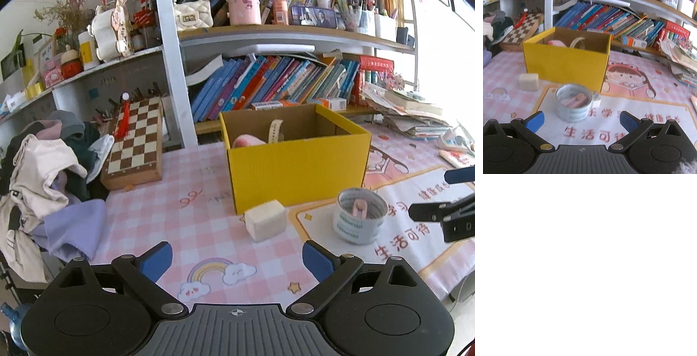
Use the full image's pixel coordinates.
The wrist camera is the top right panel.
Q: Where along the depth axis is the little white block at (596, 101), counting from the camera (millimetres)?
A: 281 millimetres
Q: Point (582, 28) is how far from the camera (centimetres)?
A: 62.0 centimetres
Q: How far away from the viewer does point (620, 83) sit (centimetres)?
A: 38.5 centimetres
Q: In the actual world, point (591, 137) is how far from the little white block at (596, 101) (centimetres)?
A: 8.7 centimetres
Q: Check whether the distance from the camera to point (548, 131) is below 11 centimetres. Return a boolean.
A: false
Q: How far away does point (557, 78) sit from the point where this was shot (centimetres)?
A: 33.3 centimetres
